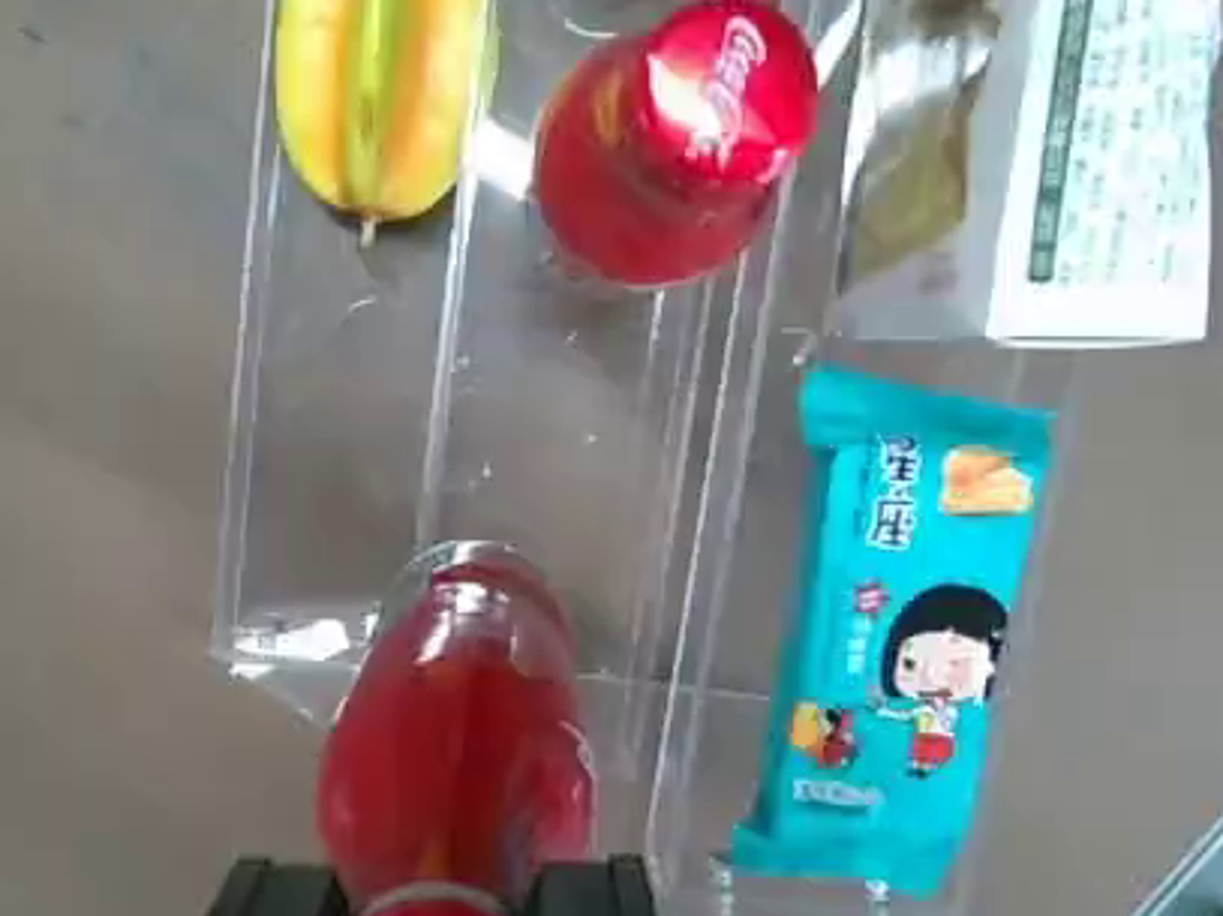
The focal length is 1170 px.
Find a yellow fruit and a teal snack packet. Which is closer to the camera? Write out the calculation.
Yellow fruit: at (380, 31), depth ≈ 34.7 cm
Teal snack packet: at (930, 488), depth ≈ 25.6 cm
Compare the depths: 25.6 < 34.7
Closer to the camera: teal snack packet
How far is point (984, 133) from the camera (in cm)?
19.7
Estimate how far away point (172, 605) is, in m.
0.448
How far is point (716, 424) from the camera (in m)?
0.439
